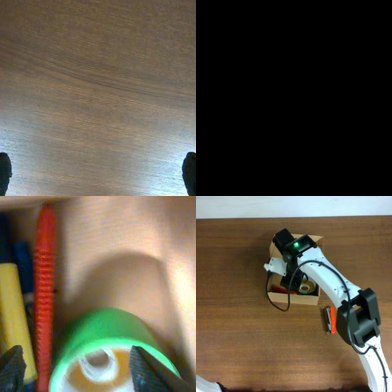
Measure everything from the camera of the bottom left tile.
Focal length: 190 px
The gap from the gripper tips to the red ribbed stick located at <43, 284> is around 2.1 in.
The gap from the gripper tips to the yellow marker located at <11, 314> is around 2.1 in.
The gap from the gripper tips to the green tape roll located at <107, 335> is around 1.4 in.
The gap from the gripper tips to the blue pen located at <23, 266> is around 3.0 in.
